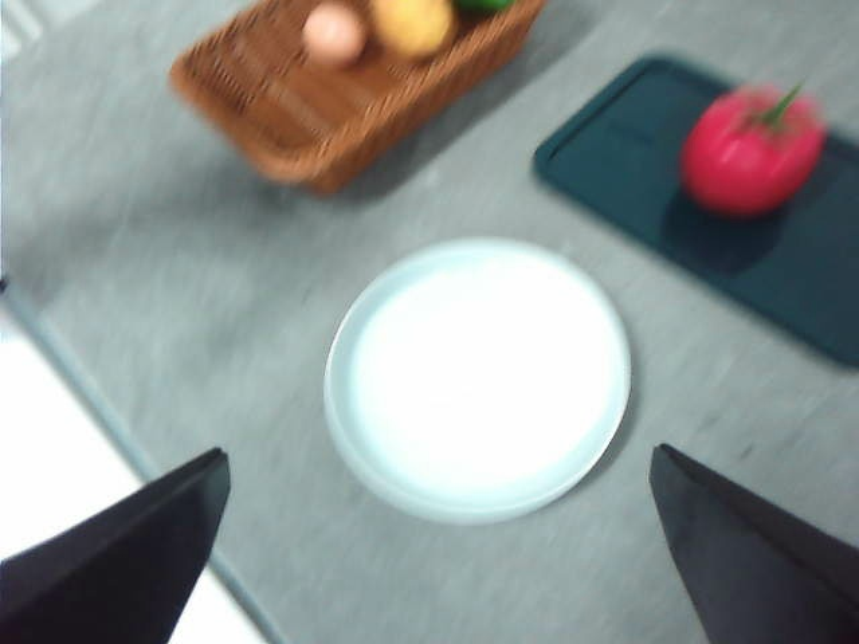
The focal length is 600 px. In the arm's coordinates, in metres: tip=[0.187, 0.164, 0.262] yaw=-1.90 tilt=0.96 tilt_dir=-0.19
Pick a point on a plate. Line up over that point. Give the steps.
Plate: pixel (477, 379)
Where the gripper would land: (524, 617)
Error right in the picture ≈ -0.019 m
Error up in the picture ≈ 0.135 m
Picture right, in the arm's axes = (cos(yaw), sin(yaw)) = (cos(-1.90), sin(-1.90)) = (-0.323, -0.946)
Picture up, in the arm's axes = (-sin(yaw), cos(yaw)) = (0.946, -0.323)
Move = error right × picture right + error up × picture up = -0.019 × (-0.323, -0.946) + 0.135 × (0.946, -0.323) = (0.134, -0.026) m
New position = tip + move = (0.187, 0.164) + (0.134, -0.026) = (0.321, 0.138) m
Length of the move = √(0.134² + (-0.026)²) = 0.136 m
Lined up before the move (within 0.02 m)? 0.136 ≥ 0.02, so no
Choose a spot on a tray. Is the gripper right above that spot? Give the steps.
Tray: pixel (805, 267)
Where the gripper would land: (524, 617)
Error right in the picture ≈ 0.192 m
Error up in the picture ≈ 0.197 m
Picture right, in the arm's axes = (cos(yaw), sin(yaw)) = (cos(-1.90), sin(-1.90)) = (-0.323, -0.946)
Picture up, in the arm's axes = (-sin(yaw), cos(yaw)) = (0.946, -0.323)
Move = error right × picture right + error up × picture up = 0.192 × (-0.323, -0.946) + 0.197 × (0.946, -0.323) = (0.124, -0.245) m
New position = tip + move = (0.187, 0.164) + (0.124, -0.245) = (0.311, -0.081) m
Length of the move = √(0.124² + (-0.245)²) = 0.275 m
Lined up (within 0.02 m)? 0.275 ≥ 0.02, so no
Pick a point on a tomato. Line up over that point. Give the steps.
Tomato: pixel (749, 152)
Where the gripper would land: (524, 617)
Error right in the picture ≈ 0.155 m
Error up in the picture ≈ 0.239 m
Picture right, in the arm's axes = (cos(yaw), sin(yaw)) = (cos(-1.90), sin(-1.90)) = (-0.323, -0.946)
Picture up, in the arm's axes = (-sin(yaw), cos(yaw)) = (0.946, -0.323)
Move = error right × picture right + error up × picture up = 0.155 × (-0.323, -0.946) + 0.239 × (0.946, -0.323) = (0.176, -0.224) m
New position = tip + move = (0.187, 0.164) + (0.176, -0.224) = (0.363, -0.060) m
Length of the move = √(0.176² + (-0.224)²) = 0.285 m
Lined up before the move (within 0.02 m)? 0.285 ≥ 0.02, so no
